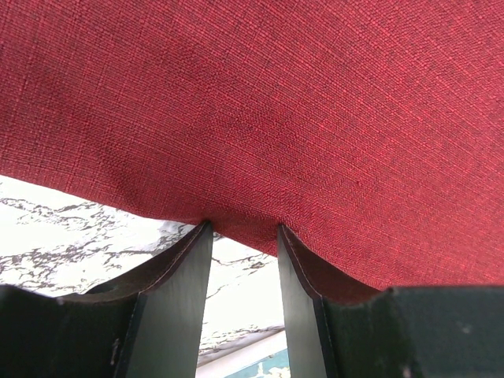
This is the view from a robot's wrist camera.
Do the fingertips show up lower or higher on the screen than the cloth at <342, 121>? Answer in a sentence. The fingertips are lower in the picture.
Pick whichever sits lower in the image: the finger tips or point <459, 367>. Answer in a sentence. Point <459, 367> is lower in the image.
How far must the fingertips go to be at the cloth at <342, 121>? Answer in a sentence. Right now, the cloth at <342, 121> is 2.7 inches from the gripper tips.
